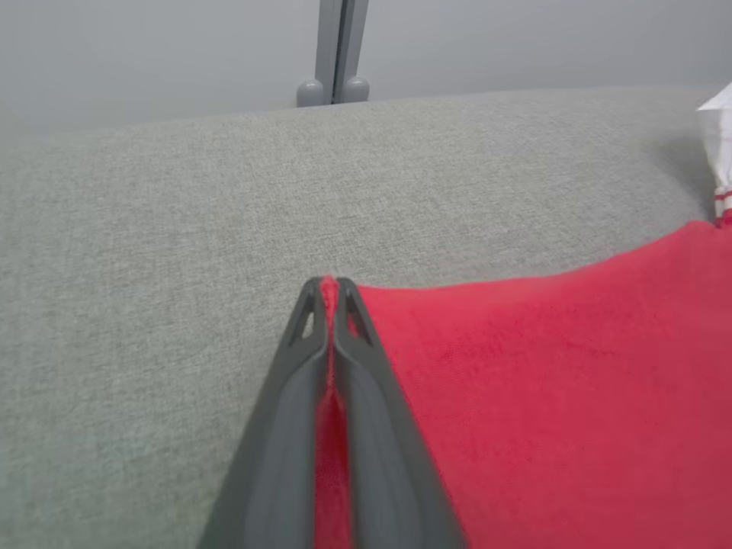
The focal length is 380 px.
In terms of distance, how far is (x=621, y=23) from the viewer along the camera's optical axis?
60.3 centimetres

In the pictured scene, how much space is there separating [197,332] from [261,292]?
0.028 meters

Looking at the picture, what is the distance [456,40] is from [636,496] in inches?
23.41

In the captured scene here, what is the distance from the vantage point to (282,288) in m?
0.153

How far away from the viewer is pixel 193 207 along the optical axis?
17.7cm

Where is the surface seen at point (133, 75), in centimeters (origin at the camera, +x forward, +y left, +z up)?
(42.8, 28.7, 24.7)

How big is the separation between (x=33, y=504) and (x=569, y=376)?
0.177m

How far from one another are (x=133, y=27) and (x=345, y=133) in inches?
13.97

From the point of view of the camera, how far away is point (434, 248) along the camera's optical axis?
0.176 m

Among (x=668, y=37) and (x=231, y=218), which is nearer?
(x=231, y=218)

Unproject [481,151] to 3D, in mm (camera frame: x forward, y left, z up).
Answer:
(232, -71, 76)

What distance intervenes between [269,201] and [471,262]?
10.2 centimetres

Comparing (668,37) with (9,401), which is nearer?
(9,401)

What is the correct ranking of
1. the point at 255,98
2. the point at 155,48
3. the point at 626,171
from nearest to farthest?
the point at 626,171
the point at 155,48
the point at 255,98

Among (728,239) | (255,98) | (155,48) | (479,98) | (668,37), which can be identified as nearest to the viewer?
(728,239)

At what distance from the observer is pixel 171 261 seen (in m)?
0.155

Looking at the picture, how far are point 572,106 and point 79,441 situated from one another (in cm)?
35.7

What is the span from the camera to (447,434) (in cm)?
12.2

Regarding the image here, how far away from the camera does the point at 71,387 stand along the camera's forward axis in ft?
0.391

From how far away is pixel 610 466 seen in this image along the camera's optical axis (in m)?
0.122

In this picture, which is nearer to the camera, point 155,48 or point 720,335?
point 720,335

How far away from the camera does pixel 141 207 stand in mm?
174

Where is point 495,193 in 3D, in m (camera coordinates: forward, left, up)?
(0.207, -0.070, 0.045)
